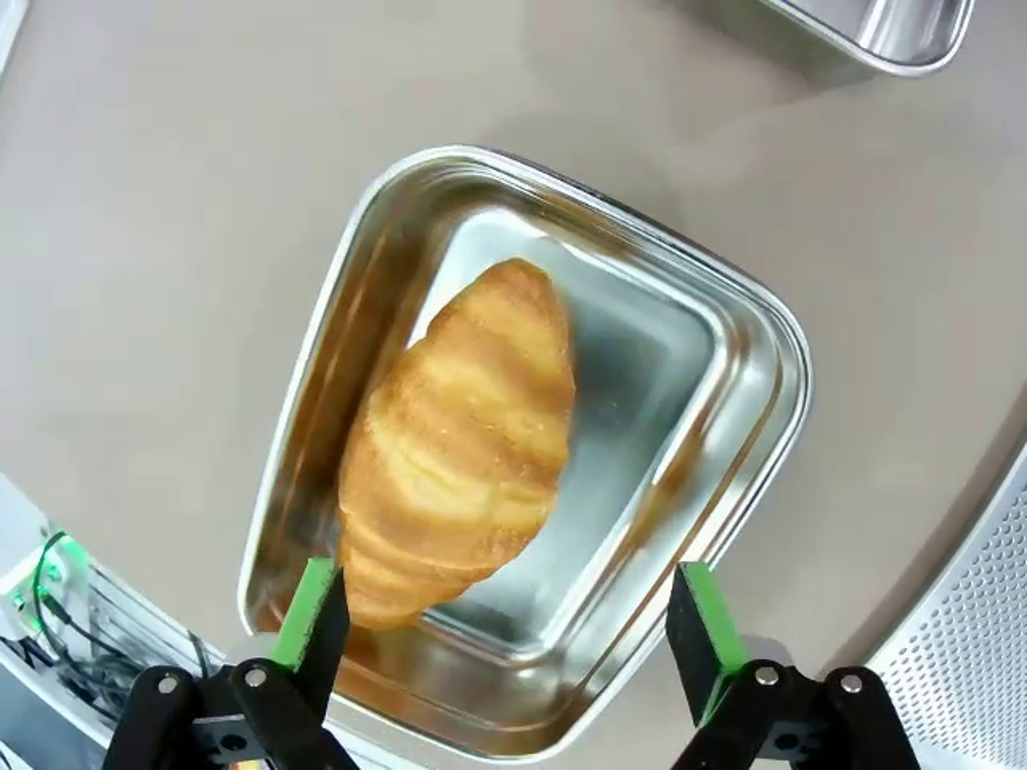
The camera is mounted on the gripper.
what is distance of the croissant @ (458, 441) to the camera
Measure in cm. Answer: 16.4 cm
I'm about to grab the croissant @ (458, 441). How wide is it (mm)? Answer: 68 mm
